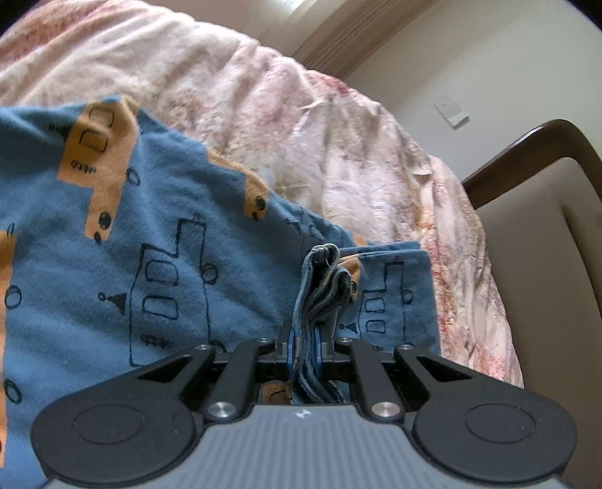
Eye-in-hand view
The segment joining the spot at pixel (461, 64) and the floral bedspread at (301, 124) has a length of one hundred nineteen centimetres.
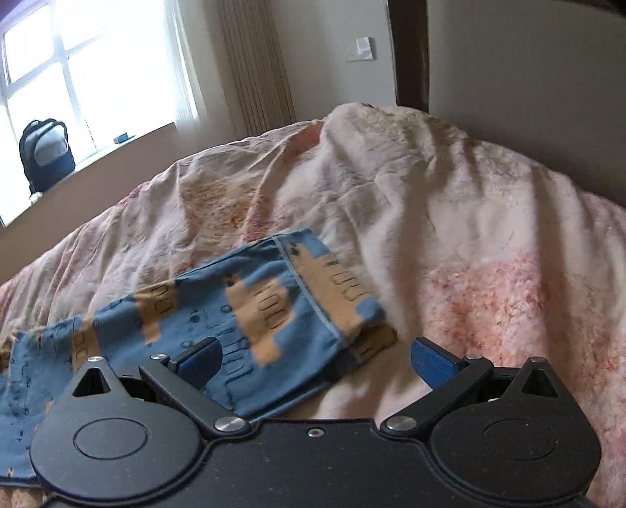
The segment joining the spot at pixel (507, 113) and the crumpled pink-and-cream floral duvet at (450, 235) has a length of thirty-three centimetres.
